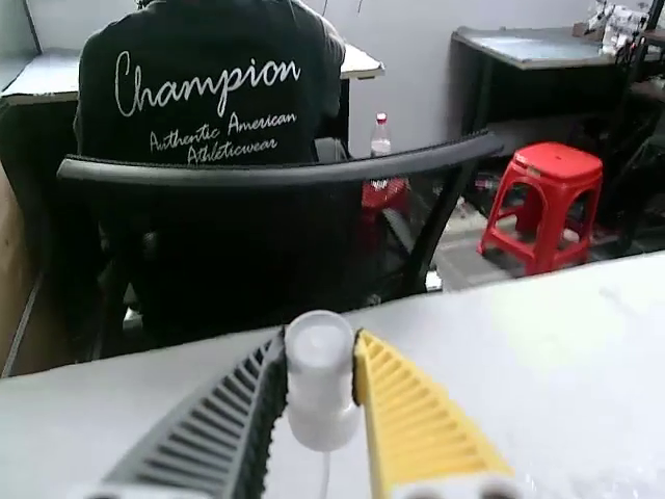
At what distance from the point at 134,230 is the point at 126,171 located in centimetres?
10.6

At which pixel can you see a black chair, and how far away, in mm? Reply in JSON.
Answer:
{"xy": [261, 177], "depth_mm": 457}

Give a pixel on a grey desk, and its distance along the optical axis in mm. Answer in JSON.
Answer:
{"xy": [520, 47], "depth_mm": 1857}

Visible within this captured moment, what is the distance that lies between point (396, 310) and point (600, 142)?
1.988m

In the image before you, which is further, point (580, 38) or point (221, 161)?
point (580, 38)

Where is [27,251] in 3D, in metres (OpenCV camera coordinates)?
(-0.837, 0.003, 1.284)

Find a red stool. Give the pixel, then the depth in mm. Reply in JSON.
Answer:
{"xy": [546, 203], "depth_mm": 1624}

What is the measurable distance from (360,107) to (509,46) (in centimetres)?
64.5

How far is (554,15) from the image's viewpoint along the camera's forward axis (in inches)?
82.43

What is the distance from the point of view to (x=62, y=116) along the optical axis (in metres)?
1.493

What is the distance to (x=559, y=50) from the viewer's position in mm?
1831

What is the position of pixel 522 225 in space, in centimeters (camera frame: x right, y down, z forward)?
(77.8, -10.3, 193.8)

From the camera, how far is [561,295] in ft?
1.909

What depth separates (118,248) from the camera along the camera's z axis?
56.9 cm

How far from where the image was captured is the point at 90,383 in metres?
0.473

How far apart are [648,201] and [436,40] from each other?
1.057m

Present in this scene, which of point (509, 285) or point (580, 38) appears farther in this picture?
point (580, 38)

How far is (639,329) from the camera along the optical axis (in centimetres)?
53.5

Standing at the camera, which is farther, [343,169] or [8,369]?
[8,369]

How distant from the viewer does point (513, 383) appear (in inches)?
18.59
